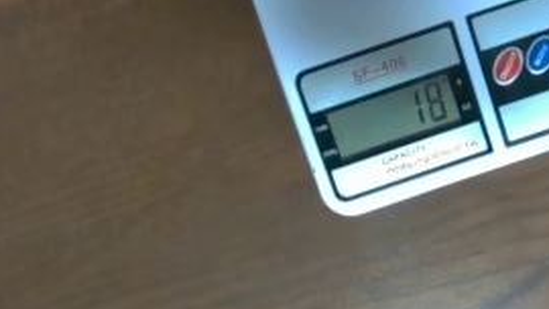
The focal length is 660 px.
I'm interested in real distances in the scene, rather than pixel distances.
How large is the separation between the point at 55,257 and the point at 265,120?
110 mm

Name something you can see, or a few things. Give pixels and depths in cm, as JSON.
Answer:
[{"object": "scale", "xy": [436, 88], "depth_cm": 26.7}]

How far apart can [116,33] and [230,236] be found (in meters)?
0.101

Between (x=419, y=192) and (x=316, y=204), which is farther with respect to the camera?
(x=316, y=204)

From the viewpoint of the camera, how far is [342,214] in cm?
28.9

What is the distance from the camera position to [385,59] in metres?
0.268

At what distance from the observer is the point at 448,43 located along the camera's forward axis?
0.264m

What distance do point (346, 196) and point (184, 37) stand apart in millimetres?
101

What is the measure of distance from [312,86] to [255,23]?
1.87 inches

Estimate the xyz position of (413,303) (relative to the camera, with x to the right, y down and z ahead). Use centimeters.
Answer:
(6.0, 6.5, 28.0)

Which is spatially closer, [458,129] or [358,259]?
[458,129]

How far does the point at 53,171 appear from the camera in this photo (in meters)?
0.317

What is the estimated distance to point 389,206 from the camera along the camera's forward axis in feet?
0.935

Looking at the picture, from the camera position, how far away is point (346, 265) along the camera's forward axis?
0.287m

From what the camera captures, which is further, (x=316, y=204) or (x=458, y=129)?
(x=316, y=204)

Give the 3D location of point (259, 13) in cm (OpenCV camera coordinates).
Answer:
(-0.4, -5.6, 28.0)

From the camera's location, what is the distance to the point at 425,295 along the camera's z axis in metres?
0.279

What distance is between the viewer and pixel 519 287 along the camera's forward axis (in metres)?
0.270
